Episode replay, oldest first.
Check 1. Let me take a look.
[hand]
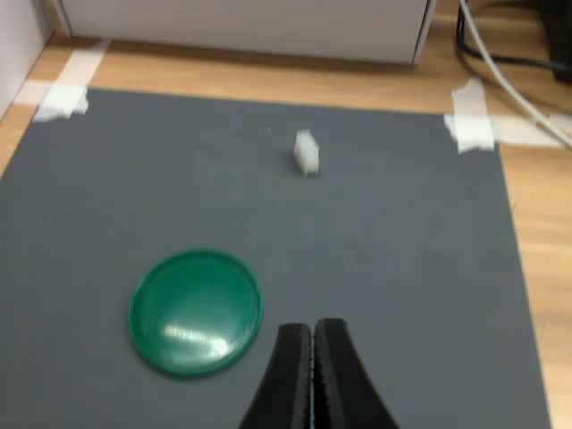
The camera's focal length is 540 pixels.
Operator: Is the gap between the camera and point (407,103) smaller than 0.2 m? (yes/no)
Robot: no
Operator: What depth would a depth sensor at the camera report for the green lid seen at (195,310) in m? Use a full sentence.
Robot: The distance between the lens and the green lid seen at (195,310) is 0.358 m.
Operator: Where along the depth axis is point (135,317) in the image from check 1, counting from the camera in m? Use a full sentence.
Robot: Relative to the camera, point (135,317) in the image from check 1 sits at a depth of 0.352 m.
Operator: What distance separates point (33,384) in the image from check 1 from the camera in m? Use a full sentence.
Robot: The estimated depth of point (33,384) in the image from check 1 from the camera is 0.335 m.
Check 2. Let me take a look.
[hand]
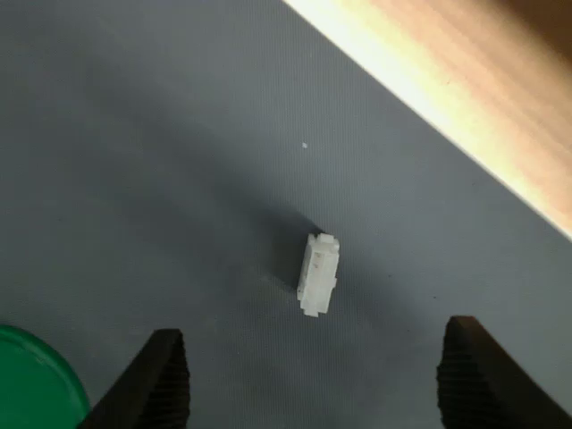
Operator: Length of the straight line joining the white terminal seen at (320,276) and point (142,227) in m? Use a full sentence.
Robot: In the real scene, the white terminal seen at (320,276) and point (142,227) are separated by 0.077 m, point to point.
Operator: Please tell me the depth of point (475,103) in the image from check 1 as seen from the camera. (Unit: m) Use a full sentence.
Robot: Measured from the camera, point (475,103) in the image from check 1 is 0.483 m away.
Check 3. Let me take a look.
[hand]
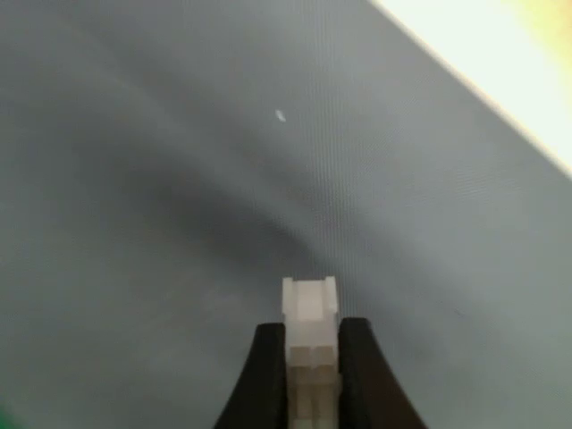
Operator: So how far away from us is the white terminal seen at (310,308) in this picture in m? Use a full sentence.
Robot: Looking through the camera, the white terminal seen at (310,308) is about 0.107 m away.
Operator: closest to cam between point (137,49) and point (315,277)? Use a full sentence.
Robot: Between point (137,49) and point (315,277), the one that comes first in depth is point (137,49).
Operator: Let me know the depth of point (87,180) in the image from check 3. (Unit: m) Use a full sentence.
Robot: From the lens, point (87,180) in the image from check 3 is about 0.150 m away.
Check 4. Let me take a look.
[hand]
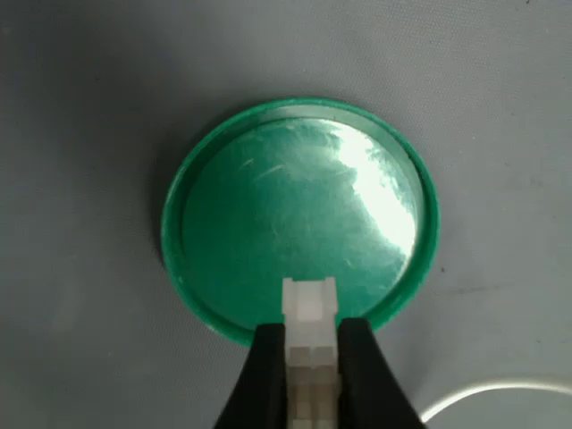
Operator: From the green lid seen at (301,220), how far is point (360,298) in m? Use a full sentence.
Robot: The segment joining the green lid seen at (301,220) and point (360,298) has a length of 0.035 m.
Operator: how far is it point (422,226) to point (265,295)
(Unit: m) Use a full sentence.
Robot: The 3D distance between point (422,226) and point (265,295) comes to 0.055 m.
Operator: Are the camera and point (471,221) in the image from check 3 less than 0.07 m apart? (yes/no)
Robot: no
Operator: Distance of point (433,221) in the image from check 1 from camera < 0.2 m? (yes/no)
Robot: no
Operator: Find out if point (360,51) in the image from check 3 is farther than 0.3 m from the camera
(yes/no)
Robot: no
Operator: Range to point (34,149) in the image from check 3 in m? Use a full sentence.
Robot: The photo places point (34,149) in the image from check 3 at a depth of 0.147 m.
